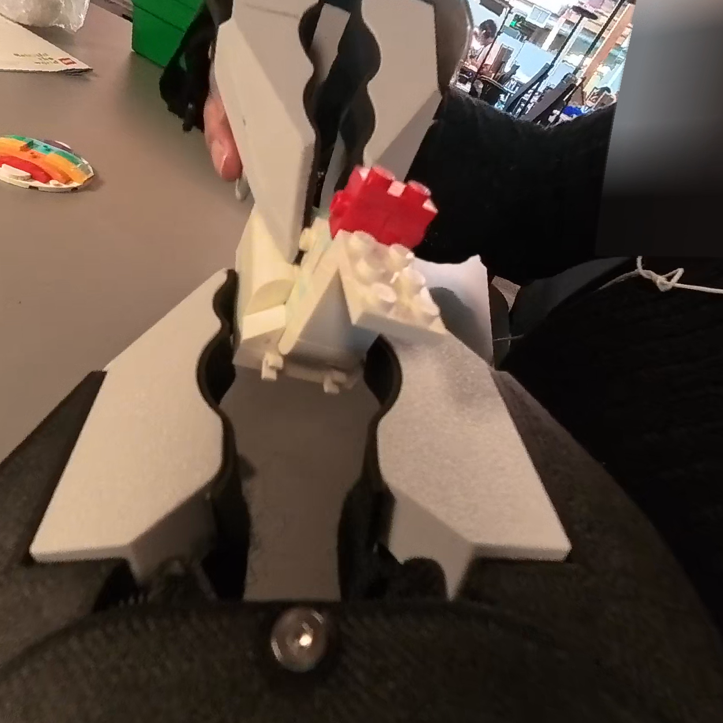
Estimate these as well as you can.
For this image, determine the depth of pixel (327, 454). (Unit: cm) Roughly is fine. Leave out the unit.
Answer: 21
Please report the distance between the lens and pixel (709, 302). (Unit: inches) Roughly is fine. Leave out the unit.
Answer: 8
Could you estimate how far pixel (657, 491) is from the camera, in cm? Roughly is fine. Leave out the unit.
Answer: 18
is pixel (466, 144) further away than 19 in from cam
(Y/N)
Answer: N
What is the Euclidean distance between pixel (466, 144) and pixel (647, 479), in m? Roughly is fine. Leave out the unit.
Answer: 0.21
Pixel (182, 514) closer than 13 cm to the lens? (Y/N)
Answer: Y
